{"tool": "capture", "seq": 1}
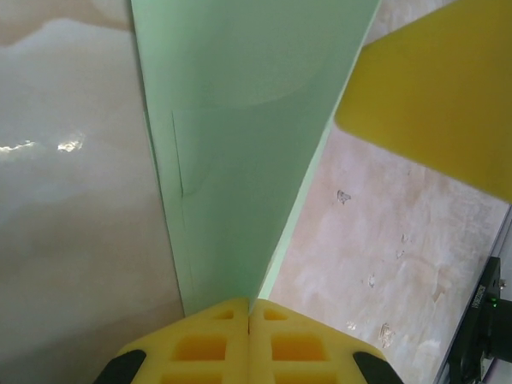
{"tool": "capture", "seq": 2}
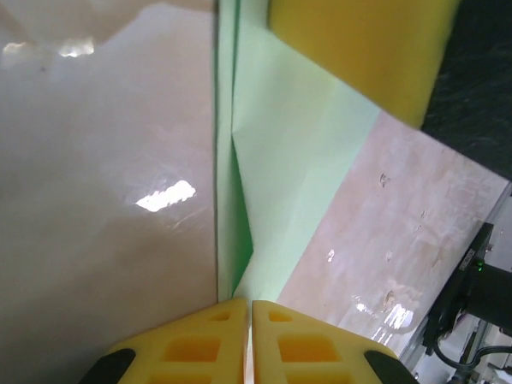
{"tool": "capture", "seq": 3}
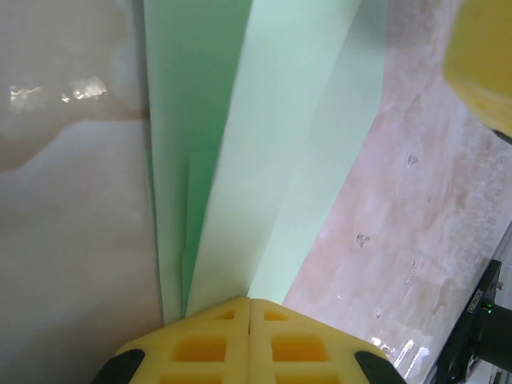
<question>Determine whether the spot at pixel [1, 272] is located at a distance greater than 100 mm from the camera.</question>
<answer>No.</answer>
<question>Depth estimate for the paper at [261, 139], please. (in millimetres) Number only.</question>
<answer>87</answer>
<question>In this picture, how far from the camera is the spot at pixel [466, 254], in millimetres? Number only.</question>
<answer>313</answer>
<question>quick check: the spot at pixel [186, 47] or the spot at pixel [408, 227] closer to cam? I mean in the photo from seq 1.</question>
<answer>spot at pixel [186, 47]</answer>
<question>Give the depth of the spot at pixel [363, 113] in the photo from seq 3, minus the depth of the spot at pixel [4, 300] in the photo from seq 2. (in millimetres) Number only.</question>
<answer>74</answer>
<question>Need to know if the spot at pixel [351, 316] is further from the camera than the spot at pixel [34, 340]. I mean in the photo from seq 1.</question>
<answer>Yes.</answer>
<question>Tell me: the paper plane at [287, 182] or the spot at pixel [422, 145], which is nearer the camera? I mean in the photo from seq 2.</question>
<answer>paper plane at [287, 182]</answer>
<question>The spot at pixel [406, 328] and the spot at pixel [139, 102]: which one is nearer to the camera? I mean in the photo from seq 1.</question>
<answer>spot at pixel [139, 102]</answer>
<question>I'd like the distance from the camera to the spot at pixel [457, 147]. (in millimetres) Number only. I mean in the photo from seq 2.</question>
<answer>44</answer>
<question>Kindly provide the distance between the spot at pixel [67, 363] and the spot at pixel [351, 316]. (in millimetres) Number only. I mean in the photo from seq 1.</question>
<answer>127</answer>
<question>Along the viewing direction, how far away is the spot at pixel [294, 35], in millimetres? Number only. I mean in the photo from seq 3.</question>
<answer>88</answer>
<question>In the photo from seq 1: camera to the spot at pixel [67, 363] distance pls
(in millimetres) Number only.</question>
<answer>69</answer>
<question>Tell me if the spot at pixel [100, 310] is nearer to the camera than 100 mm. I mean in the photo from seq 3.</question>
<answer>Yes.</answer>
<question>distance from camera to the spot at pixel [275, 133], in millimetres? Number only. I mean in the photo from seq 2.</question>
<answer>84</answer>
